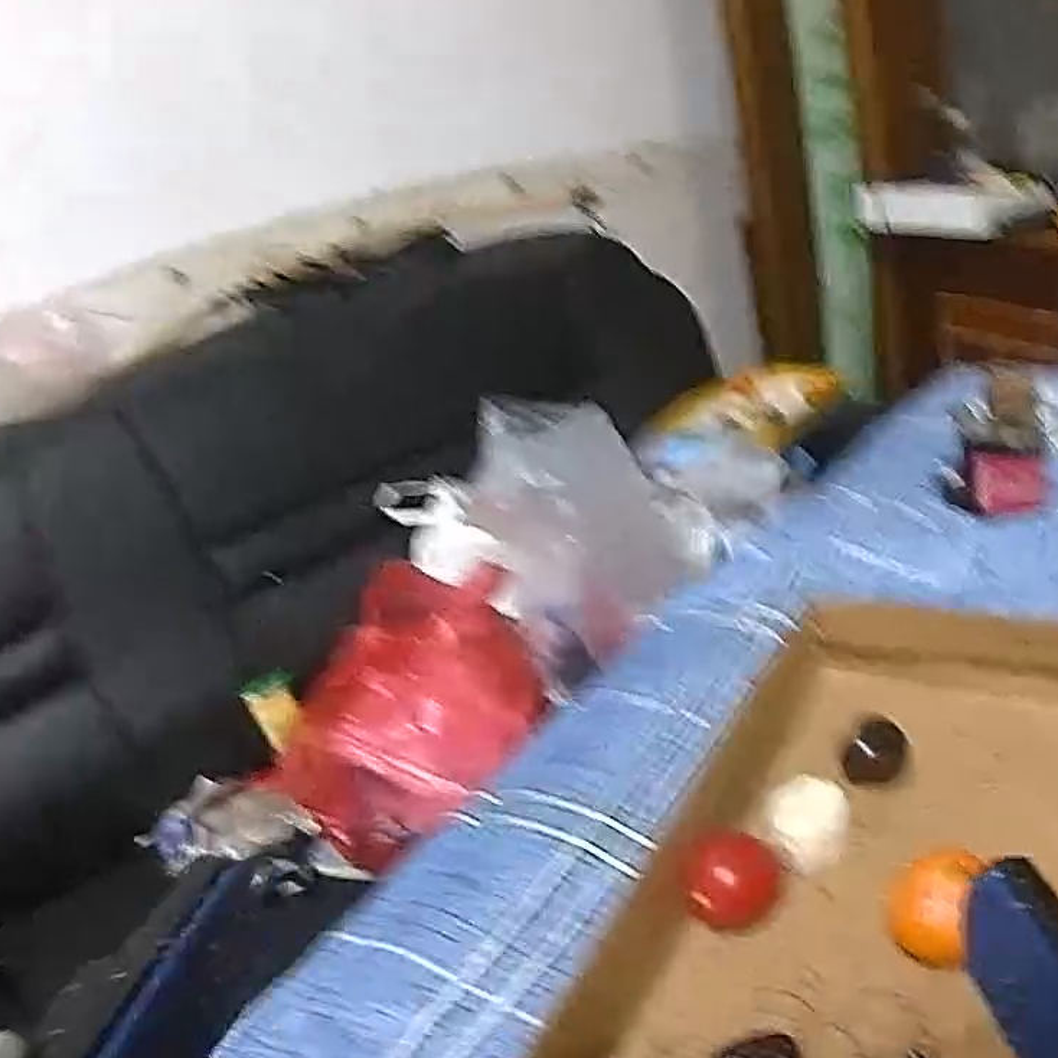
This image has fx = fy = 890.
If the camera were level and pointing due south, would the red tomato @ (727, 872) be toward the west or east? west
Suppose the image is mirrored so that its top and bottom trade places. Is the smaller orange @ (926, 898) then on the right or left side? right
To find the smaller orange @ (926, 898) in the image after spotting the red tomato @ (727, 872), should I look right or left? right
